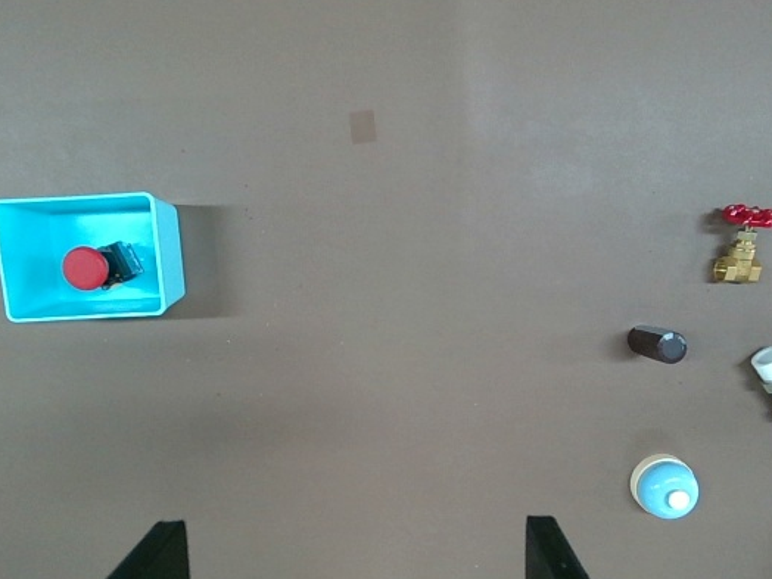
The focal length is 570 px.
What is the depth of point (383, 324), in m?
0.58
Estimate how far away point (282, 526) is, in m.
0.61
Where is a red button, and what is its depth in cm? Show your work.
Location: (86, 265)
Edge pixels: (62, 268), (108, 268)
Span in the image = 108 - 62 = 46 px
Physical span ≈ 4.0 cm
Depth = focal length · physical span / span in the image = 570 · 4.0 / 46 = 49.6 cm
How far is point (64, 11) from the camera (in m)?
0.53
